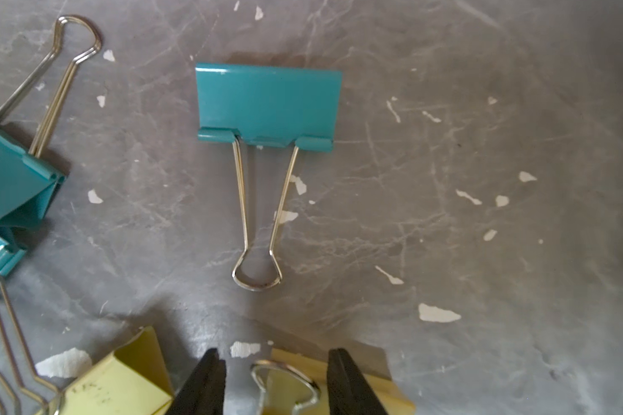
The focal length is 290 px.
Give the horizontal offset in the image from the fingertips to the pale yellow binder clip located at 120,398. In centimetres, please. 5 centimetres to the left
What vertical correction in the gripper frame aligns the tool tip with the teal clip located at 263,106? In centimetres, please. 7 centimetres up
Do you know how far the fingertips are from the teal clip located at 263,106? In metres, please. 0.08 metres
